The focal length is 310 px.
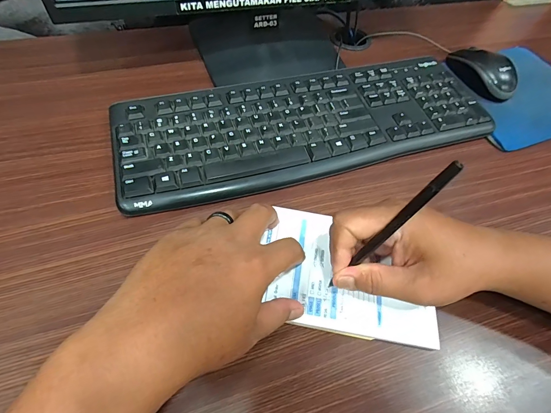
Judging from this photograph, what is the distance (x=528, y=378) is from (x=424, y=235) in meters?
0.15

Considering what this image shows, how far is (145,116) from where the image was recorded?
1.136ft

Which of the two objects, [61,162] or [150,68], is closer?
[61,162]

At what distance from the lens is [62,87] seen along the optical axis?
38.9 centimetres

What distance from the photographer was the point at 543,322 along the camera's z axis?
0.895 ft

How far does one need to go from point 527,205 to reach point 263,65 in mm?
357

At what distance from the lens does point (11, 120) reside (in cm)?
35.4

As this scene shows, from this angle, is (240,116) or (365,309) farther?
(240,116)

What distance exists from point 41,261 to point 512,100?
577mm

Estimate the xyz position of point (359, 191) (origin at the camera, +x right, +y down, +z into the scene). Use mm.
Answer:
(91, -17, 339)

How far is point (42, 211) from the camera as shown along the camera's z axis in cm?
30.2

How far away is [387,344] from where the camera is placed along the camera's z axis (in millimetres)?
255

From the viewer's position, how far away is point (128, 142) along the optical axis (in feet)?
1.07

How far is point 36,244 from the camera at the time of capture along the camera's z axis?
0.929 feet

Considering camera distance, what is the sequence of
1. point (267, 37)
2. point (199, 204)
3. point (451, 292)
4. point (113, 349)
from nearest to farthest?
point (113, 349)
point (451, 292)
point (199, 204)
point (267, 37)

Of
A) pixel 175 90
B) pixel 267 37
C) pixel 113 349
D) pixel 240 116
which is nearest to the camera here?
pixel 113 349

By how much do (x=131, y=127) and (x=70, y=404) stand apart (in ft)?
0.89

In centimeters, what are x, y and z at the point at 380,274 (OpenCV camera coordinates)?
(7.8, 5.0, 23.2)

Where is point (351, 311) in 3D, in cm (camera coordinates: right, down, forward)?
(6.3, 8.8, 26.2)

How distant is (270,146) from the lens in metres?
0.34

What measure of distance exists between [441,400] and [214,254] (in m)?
0.21

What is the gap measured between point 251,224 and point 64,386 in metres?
0.14

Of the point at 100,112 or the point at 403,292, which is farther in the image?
the point at 100,112
